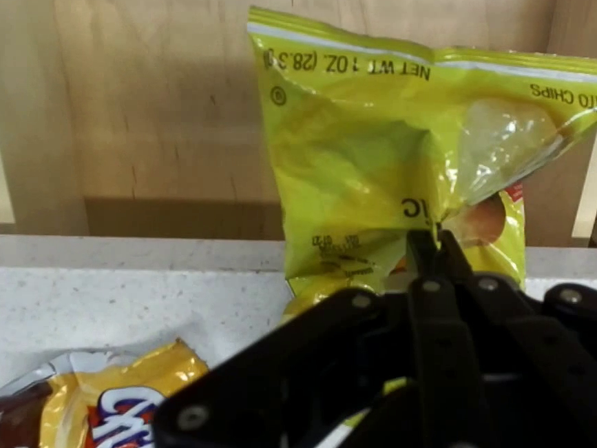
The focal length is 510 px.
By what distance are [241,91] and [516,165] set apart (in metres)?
0.255

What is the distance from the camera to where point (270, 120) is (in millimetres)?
160

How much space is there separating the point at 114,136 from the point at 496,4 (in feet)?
0.935

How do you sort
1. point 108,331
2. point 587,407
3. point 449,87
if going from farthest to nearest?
point 108,331, point 449,87, point 587,407

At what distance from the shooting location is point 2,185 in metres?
0.308

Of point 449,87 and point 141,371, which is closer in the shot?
point 449,87

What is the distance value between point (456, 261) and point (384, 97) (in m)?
0.052

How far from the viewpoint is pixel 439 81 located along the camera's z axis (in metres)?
0.148

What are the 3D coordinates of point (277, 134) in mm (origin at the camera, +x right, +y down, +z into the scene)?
(-6, -28, 161)

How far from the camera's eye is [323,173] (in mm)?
162

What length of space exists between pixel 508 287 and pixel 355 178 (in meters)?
0.058

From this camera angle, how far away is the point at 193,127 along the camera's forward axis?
378mm

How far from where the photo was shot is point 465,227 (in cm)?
16.5

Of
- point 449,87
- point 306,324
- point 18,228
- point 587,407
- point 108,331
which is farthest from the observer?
point 18,228

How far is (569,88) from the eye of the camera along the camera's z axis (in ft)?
0.470

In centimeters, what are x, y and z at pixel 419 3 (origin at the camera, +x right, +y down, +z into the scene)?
(8.1, -14.9, 33.3)

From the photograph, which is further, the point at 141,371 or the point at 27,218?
the point at 27,218

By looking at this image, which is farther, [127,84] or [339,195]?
[127,84]

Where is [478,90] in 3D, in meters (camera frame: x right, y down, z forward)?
(0.054, -0.040, 0.147)

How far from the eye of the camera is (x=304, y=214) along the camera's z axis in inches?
6.67

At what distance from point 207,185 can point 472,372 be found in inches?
12.89

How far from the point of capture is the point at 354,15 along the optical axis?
339mm
